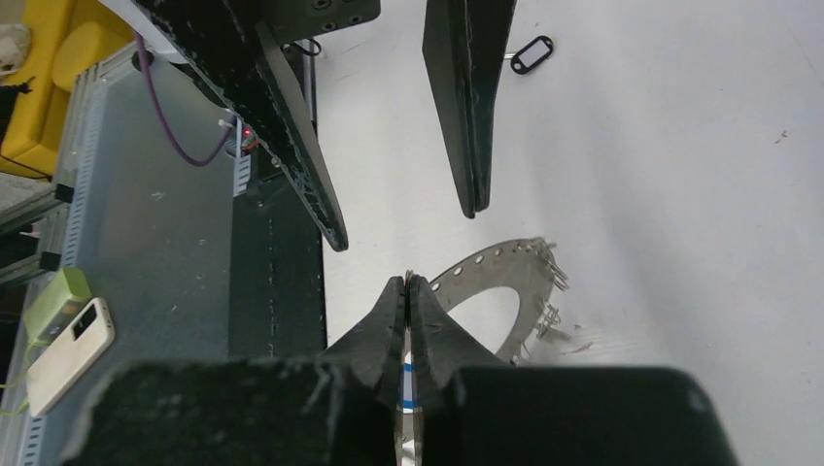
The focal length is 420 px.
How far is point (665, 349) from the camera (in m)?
0.298
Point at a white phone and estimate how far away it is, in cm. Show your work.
Location: (84, 340)
Opposite edges: (28, 400), (109, 312)
Size in pixels = √((109 - 28)² + (400 - 312)²) = 120 px
True size ≈ 17.1 cm
Distance = focal length · true size / size in pixels = 420 · 17.1 / 120 = 59.9 cm
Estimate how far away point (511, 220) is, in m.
0.375
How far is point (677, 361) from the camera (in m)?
0.293
